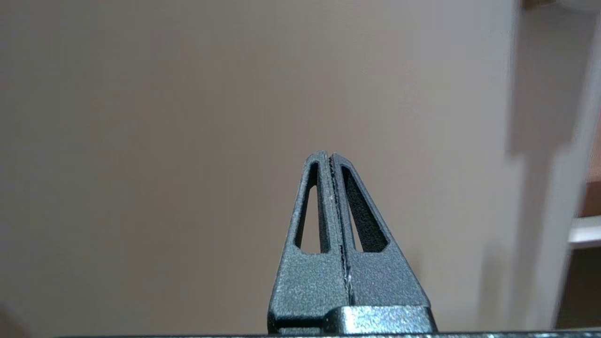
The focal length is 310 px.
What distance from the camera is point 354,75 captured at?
34.1cm

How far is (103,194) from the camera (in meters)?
0.435

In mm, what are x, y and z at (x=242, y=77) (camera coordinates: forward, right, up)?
(350, -66, 107)

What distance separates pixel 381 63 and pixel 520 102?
0.555 ft

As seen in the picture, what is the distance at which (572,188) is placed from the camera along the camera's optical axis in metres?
0.402

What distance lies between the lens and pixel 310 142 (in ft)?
1.257

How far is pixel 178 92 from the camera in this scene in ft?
1.184

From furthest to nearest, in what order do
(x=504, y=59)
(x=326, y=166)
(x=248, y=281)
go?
(x=248, y=281) > (x=504, y=59) > (x=326, y=166)

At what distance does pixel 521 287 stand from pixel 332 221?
56.8 centimetres

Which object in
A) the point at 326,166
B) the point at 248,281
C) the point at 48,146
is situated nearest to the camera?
the point at 326,166

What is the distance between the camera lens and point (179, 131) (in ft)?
1.262

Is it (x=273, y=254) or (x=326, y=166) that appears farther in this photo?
(x=273, y=254)

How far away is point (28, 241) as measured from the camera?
1.590ft

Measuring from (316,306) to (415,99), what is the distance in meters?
0.332

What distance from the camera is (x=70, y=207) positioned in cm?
44.9

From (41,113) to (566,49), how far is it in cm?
60.9

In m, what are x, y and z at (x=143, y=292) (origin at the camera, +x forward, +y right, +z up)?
(0.533, -0.277, -0.212)

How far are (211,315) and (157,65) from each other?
0.438 metres

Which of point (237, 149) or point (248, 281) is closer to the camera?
point (237, 149)

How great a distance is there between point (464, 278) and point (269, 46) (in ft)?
1.489

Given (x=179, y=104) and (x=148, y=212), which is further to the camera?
(x=148, y=212)

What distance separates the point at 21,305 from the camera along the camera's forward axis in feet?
1.716

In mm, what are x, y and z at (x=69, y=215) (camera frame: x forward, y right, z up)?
(457, -349, -67)
